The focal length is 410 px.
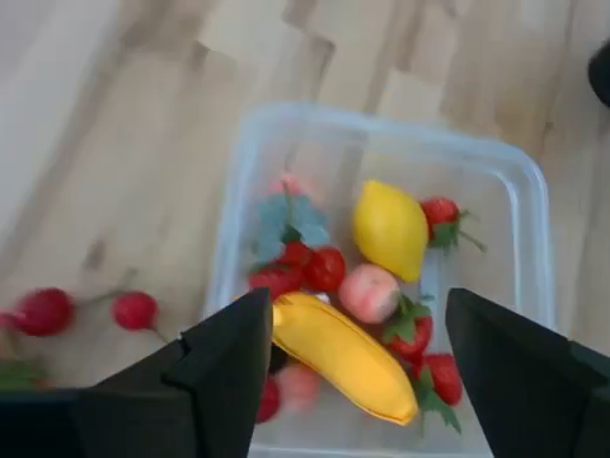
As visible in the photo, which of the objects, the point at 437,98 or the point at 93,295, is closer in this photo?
the point at 93,295

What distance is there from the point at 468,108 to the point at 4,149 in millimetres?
309

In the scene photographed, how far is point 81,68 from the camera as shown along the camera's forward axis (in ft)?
0.86

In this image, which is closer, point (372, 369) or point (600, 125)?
point (372, 369)

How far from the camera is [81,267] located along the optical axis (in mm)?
236

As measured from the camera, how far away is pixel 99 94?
10.30 inches

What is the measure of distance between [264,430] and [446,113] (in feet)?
0.82

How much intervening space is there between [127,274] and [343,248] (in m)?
0.13

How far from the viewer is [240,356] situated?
0.256ft

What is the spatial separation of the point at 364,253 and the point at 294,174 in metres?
0.07

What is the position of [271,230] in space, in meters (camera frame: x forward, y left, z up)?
(0.206, 0.017, -0.001)

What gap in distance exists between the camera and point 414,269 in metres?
0.24

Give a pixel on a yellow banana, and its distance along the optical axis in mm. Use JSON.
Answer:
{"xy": [339, 356], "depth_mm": 214}

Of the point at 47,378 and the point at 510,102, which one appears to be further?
the point at 510,102

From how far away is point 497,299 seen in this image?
27.6cm

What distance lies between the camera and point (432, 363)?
0.23 metres

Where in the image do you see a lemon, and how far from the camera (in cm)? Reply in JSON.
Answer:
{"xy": [390, 229], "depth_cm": 23.2}

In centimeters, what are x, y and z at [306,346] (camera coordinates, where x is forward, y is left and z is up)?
(21.2, -0.1, -6.1)

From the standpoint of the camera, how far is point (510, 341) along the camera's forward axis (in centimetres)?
7.5
